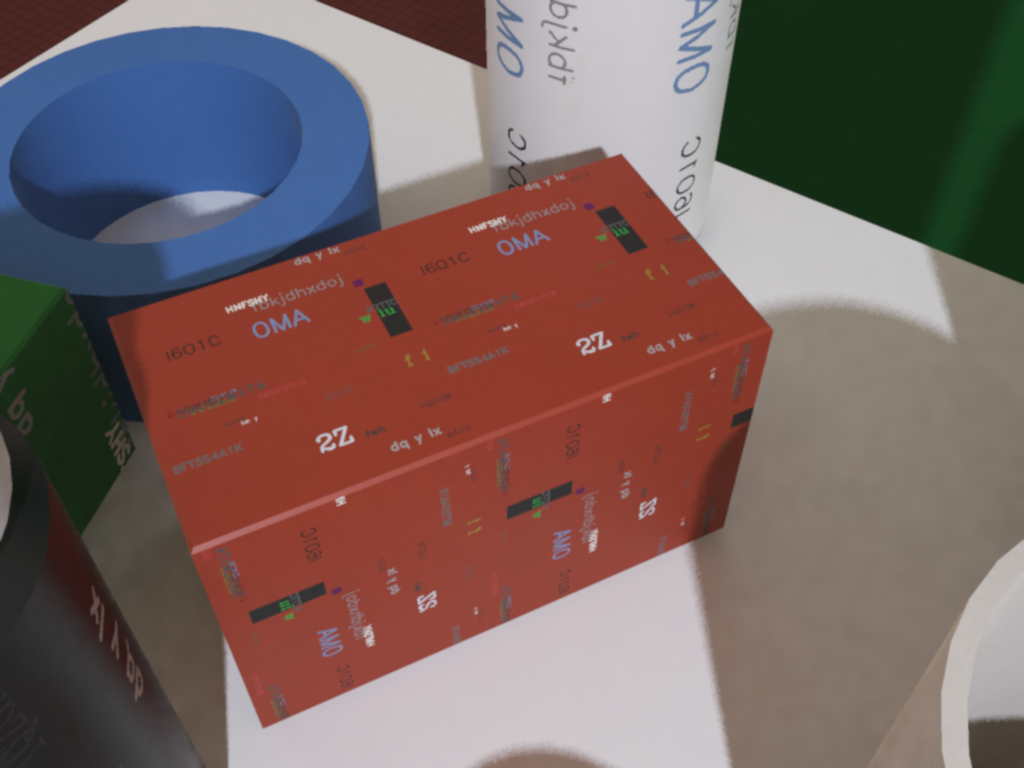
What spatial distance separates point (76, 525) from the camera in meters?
0.277

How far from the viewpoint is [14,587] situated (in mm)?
136

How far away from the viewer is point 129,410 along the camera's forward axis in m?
0.300

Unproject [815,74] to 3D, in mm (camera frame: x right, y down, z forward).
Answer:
(195, -199, 735)

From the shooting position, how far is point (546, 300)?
0.230 m

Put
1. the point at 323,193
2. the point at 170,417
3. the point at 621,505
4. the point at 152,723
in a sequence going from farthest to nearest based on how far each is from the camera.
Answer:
the point at 323,193 → the point at 621,505 → the point at 170,417 → the point at 152,723

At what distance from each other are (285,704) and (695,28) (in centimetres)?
18.2

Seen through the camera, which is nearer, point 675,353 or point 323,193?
point 675,353

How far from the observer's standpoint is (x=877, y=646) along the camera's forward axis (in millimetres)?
261

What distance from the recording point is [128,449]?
0.294 metres

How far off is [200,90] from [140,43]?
0.071ft

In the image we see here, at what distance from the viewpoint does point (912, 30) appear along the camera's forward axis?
67.8 centimetres

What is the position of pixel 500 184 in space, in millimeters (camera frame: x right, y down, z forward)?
(-3, -57, 328)

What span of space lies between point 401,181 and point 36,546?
0.796 feet

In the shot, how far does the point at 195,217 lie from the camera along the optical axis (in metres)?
0.356

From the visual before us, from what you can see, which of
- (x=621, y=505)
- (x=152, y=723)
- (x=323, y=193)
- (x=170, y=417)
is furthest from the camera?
(x=323, y=193)

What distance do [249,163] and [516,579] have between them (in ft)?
0.560

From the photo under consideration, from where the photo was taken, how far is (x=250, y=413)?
0.212m

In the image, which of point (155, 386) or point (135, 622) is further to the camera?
point (135, 622)

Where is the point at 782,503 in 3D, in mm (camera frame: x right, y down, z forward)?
(68, 30, 286)

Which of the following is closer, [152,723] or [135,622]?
[152,723]

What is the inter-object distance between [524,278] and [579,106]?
0.237 feet

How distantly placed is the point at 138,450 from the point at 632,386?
0.145 metres
